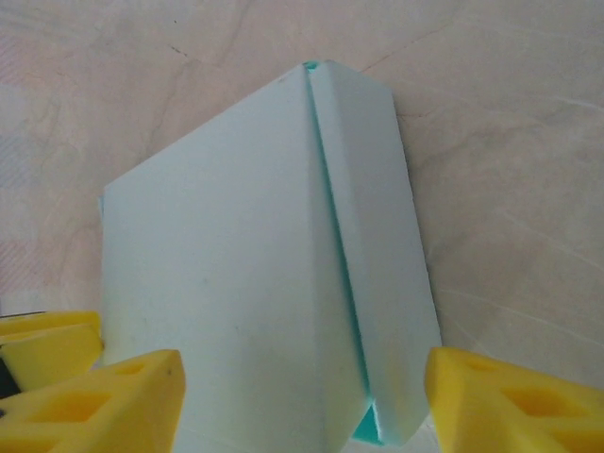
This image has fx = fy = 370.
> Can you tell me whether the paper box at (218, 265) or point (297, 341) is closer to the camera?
Of the paper box at (218, 265) and point (297, 341), the lower depth value goes to point (297, 341).
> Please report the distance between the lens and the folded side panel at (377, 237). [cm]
In camera coordinates, the folded side panel at (377, 237) has a depth of 10.4 centimeters.
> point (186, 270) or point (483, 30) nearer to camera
Between point (186, 270) and point (483, 30), the one closer to the camera is point (483, 30).
